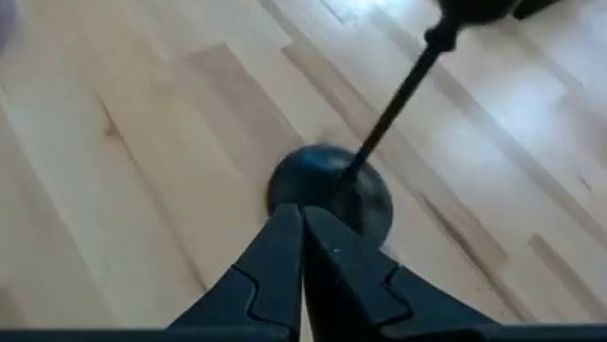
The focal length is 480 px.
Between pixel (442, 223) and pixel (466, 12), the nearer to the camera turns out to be pixel (466, 12).
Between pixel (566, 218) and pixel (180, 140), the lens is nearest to pixel (180, 140).
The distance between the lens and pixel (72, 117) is 24.7 cm.
